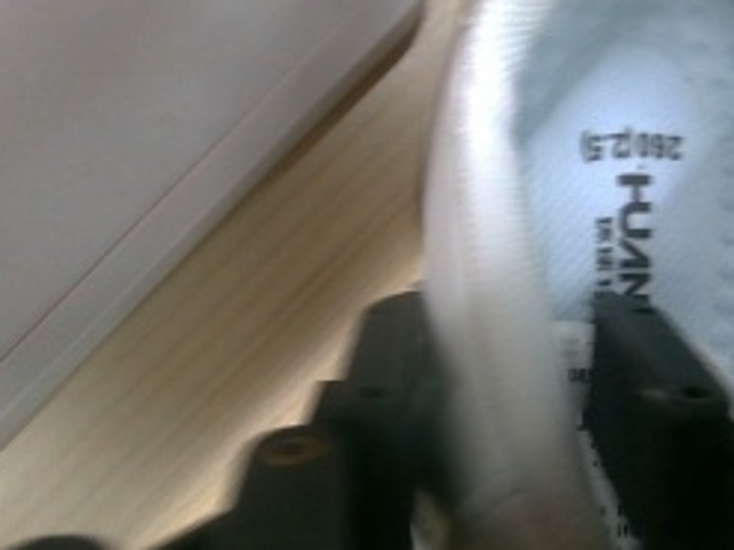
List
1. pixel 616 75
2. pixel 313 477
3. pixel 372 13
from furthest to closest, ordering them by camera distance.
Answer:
pixel 372 13
pixel 616 75
pixel 313 477

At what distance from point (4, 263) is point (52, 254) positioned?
11 millimetres

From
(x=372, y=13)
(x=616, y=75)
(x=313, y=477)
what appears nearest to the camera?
(x=313, y=477)

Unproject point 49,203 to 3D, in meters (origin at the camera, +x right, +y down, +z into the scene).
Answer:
(-0.076, -0.017, 0.168)

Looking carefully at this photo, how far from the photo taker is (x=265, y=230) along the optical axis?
0.169 meters

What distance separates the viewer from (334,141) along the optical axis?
16.8cm

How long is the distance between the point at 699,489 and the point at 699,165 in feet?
0.243

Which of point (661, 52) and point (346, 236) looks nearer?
point (661, 52)

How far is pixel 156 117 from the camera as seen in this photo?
167mm

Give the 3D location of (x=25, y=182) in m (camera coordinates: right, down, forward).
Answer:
(-0.082, -0.022, 0.168)

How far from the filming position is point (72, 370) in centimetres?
17.0

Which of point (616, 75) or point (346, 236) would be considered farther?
point (346, 236)

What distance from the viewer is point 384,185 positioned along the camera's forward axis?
0.548 feet

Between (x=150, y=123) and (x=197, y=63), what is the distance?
0.019 metres

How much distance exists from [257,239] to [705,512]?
0.408 ft

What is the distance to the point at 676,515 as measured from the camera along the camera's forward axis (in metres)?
0.071

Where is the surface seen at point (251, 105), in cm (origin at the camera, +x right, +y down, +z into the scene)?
(-2.8, -4.1, 16.6)

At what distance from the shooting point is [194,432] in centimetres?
17.0

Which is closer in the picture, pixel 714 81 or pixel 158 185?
pixel 714 81

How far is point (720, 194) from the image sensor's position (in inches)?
4.76

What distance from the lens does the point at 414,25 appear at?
16.6 cm

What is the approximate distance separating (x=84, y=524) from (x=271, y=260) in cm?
8.3
